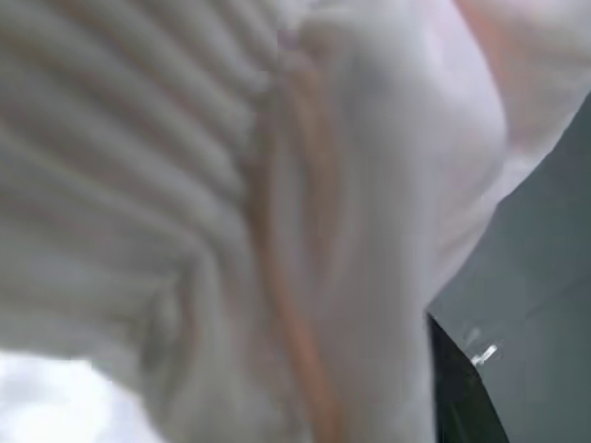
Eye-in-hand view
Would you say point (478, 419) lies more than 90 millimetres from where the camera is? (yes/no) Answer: No
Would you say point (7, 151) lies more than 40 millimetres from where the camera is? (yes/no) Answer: Yes
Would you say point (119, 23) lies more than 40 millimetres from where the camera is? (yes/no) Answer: Yes
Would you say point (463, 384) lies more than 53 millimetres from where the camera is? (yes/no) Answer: Yes
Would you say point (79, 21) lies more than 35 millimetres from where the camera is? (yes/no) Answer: Yes
